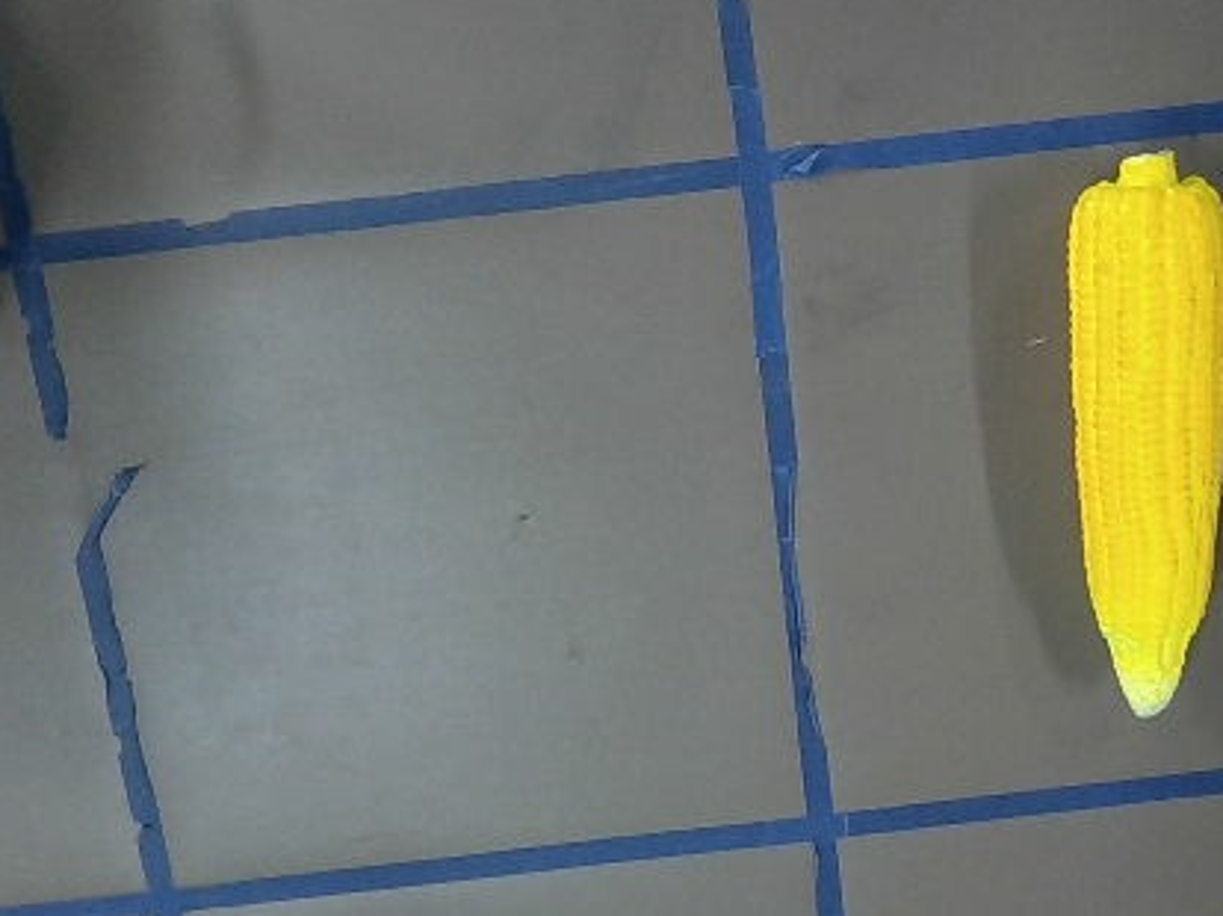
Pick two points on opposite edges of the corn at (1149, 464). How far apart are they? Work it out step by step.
Real span ≈ 18.8 cm
Endpoints: (1149, 155), (1149, 713)
Apparent span = 713 - 155 = 558 px
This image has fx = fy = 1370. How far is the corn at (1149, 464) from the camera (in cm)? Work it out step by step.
Depth = focal length * real span / apparent span = 1370 * 18.8 / 558 = 46.2 cm
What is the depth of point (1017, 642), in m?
0.49
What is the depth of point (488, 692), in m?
0.49
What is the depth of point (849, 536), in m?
0.48
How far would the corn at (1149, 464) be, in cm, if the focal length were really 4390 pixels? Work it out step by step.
Depth = focal length * real span / apparent span = 4390 * 18.8 / 558 = 147.9 cm
